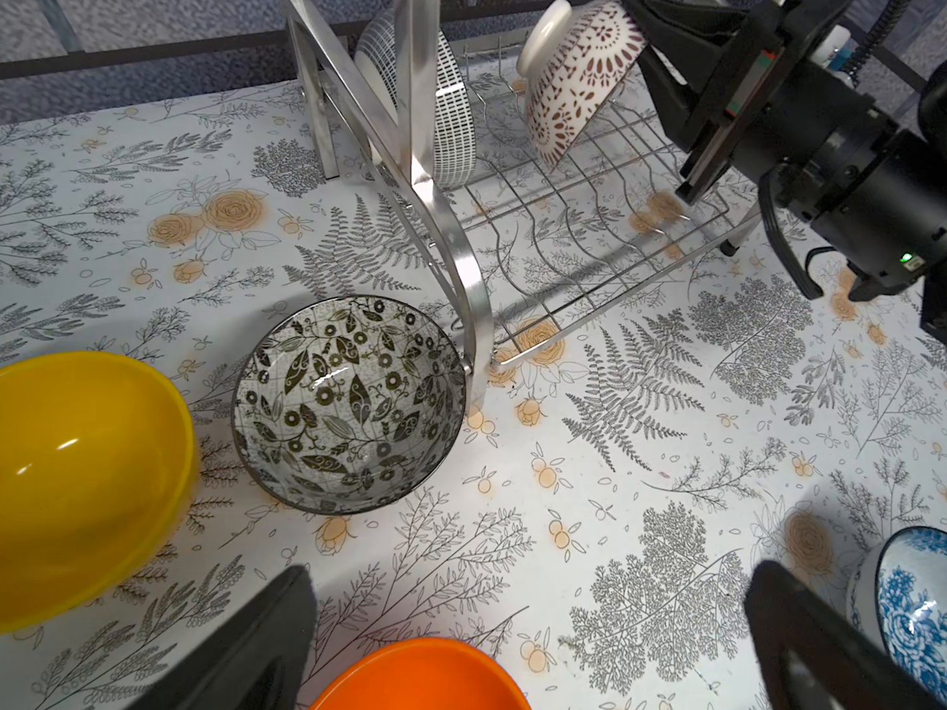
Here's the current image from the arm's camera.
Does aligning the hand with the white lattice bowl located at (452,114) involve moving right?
No
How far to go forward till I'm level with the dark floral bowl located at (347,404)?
171mm forward.
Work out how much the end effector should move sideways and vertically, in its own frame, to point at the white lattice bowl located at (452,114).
Shift 45mm left and 75mm up.
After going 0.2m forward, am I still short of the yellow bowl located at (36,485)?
No
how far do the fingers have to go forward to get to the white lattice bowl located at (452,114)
Close to 239mm.
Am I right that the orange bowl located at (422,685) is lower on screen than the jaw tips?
Yes.
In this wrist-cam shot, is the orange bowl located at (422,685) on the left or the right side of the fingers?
Confirmed: left.
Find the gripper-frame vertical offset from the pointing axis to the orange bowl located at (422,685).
You'd move 145mm down.
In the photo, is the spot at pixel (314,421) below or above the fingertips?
In the photo, the spot at pixel (314,421) is above the fingertips.
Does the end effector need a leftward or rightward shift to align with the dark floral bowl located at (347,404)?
Left, no doubt.
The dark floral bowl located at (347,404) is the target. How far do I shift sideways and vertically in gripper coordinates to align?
Move the gripper 114mm left and 80mm down.
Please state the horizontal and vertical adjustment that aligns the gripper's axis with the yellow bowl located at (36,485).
Go 244mm left and 76mm down.
